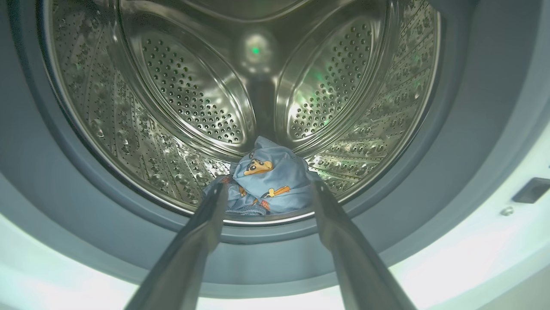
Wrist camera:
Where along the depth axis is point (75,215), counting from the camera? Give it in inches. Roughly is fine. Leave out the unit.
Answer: 6
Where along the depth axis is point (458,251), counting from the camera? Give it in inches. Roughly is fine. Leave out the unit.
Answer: 6
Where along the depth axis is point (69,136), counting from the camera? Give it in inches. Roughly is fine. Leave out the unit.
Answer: 6
